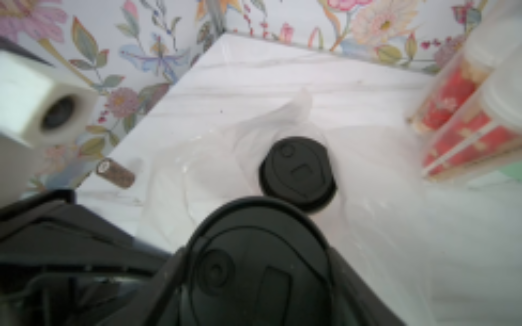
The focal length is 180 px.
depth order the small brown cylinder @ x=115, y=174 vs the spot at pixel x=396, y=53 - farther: The spot at pixel x=396, y=53.
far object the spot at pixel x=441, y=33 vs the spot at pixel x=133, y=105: The spot at pixel x=133, y=105.
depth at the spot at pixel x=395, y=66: 505 mm.
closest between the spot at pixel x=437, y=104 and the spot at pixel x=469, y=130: The spot at pixel x=469, y=130.
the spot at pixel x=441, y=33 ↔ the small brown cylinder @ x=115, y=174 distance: 803 mm.
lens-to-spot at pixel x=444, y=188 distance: 333 mm.
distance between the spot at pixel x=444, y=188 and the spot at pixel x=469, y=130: 134 mm.
